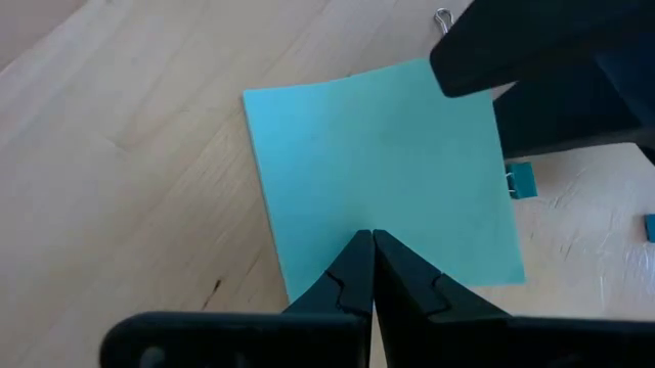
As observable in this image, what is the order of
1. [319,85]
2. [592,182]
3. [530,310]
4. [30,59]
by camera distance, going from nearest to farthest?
[30,59] → [319,85] → [530,310] → [592,182]

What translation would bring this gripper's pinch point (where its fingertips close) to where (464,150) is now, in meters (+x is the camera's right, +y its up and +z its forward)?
(0.038, 0.032, 0.008)

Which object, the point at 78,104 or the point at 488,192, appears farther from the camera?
the point at 488,192

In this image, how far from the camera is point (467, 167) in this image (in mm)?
118

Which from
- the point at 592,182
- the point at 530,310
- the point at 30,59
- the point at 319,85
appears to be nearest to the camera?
the point at 30,59

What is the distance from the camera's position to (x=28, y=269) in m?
0.069

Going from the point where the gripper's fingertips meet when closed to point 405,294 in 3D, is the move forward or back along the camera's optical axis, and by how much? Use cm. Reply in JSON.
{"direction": "back", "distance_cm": 4.5}

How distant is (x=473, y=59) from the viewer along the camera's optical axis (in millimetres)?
75

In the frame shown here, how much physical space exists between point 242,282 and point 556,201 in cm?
13.3

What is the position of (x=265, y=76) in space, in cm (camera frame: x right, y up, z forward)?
(-1.9, 3.2, 9.6)

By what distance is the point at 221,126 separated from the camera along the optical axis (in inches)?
3.52

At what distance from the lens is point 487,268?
11.9 centimetres

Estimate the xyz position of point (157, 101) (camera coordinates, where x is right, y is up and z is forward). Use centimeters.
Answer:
(-4.4, 2.2, 8.4)

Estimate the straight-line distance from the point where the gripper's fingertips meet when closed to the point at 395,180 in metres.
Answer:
0.024

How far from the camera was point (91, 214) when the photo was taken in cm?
7.5

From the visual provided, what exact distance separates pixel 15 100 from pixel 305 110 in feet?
0.223

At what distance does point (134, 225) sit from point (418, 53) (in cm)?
10.6

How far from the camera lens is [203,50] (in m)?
0.090

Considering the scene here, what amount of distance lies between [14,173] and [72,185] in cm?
1.0

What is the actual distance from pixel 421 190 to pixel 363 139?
2.7cm

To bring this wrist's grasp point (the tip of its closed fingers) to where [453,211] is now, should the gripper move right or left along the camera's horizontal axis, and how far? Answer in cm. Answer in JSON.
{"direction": "right", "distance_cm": 3.3}

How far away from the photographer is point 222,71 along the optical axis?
0.299 ft

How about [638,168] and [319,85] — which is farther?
[638,168]

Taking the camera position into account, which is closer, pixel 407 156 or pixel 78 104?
pixel 78 104

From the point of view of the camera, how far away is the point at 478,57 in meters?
0.074

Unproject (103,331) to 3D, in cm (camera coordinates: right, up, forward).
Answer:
(-5.1, -3.3, 7.3)
